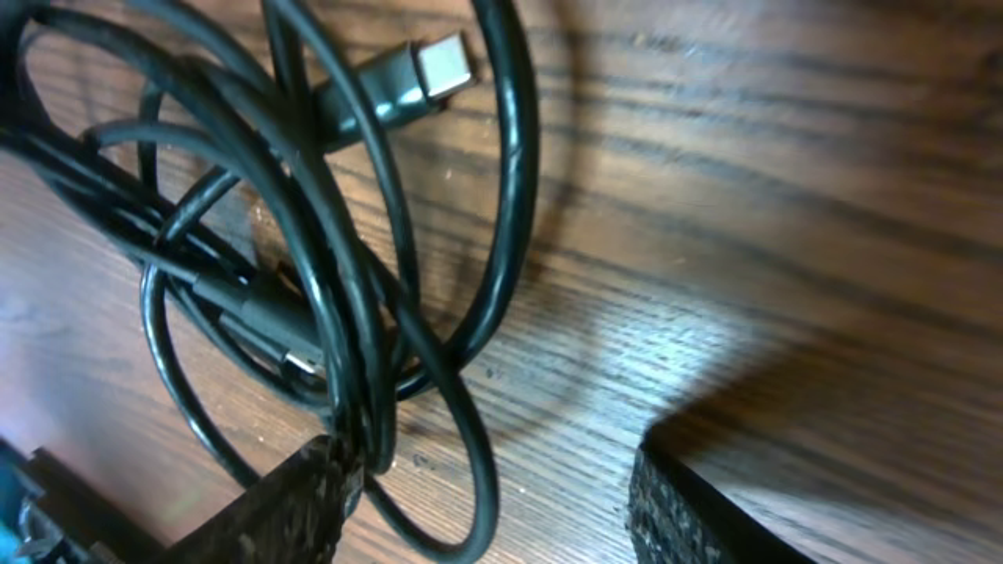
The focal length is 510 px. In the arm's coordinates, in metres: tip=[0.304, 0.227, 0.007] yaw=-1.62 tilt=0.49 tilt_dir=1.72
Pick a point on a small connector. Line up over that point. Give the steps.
Small connector: at (447, 72)
Spot straight below the gripper: (532, 410)
Error right in the image ≈ -0.016 m
Error up in the image ≈ 0.066 m
Image right, in the arm's axes = (cos(yaw), sin(yaw)) = (cos(-1.62), sin(-1.62)) = (-0.049, -0.999)
Image up, in the arm's axes = (-sin(yaw), cos(yaw)) = (0.999, -0.049)
Move = error right * image right + error up * image up = -0.016 * (-0.049, -0.999) + 0.066 * (0.999, -0.049) = (0.067, 0.013) m
Target = tip + move = (0.304, 0.227) + (0.067, 0.013) = (0.371, 0.240) m
Distance to move = sqrt(0.067^2 + 0.013^2) = 0.068 m
Lined up already (within 0.02 m)? 0.068 >= 0.02, so no
